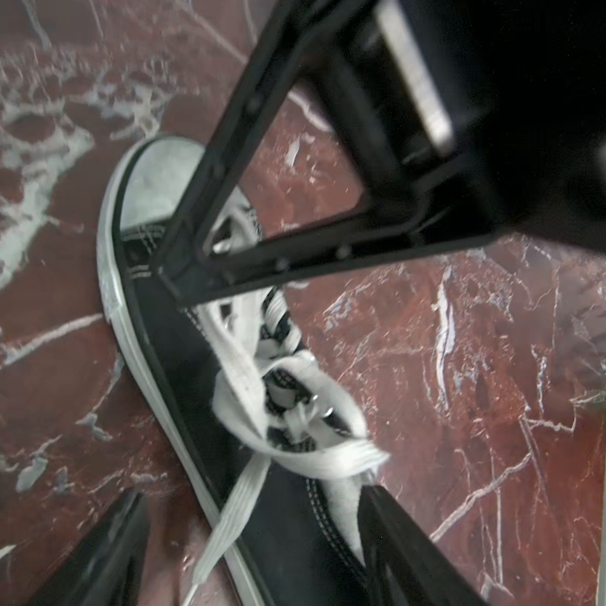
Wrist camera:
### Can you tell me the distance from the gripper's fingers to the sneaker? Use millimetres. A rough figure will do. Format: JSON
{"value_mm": 27}

